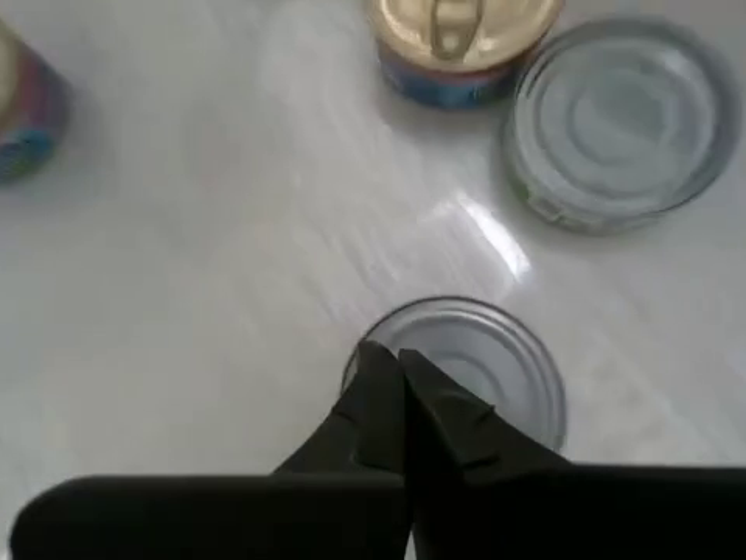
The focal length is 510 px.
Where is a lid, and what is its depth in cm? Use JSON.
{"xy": [454, 36], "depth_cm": 20.6}
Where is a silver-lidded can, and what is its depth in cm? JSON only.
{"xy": [623, 123], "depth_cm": 20.1}
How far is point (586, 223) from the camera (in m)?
0.210
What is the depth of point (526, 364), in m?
0.191
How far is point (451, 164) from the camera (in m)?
0.242
